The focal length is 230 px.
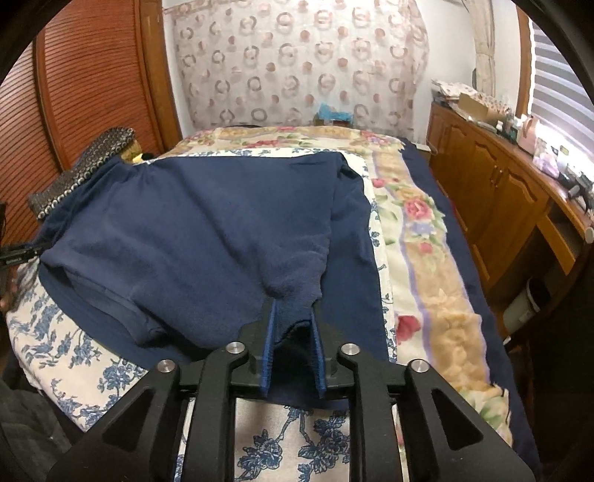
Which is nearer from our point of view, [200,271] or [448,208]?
[200,271]

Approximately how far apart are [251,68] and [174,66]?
0.834m

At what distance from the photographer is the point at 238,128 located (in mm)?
1374

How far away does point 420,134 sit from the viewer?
67.15 inches

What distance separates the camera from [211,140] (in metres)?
1.269

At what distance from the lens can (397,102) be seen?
154.9 centimetres

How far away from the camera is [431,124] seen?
5.226 ft

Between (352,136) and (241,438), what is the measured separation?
4.592 ft

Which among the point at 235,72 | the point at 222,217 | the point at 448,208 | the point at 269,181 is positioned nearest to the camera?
the point at 222,217

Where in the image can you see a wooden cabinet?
[493,193]

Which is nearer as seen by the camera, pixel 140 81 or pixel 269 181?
pixel 269 181

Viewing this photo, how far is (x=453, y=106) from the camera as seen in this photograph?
1.142 metres

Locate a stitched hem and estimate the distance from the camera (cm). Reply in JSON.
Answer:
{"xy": [111, 300], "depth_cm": 15.7}

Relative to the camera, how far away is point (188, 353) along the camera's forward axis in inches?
5.61

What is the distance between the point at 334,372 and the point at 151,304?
5.51 inches

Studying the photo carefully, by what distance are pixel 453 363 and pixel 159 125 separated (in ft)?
5.851

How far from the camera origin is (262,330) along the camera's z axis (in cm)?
8.8

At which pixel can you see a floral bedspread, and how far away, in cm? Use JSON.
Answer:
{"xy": [419, 230], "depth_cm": 62.0}

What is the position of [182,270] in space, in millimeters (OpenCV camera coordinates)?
(-91, 21, 178)

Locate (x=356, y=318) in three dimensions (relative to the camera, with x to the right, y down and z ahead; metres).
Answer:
(0.050, 0.055, 0.162)
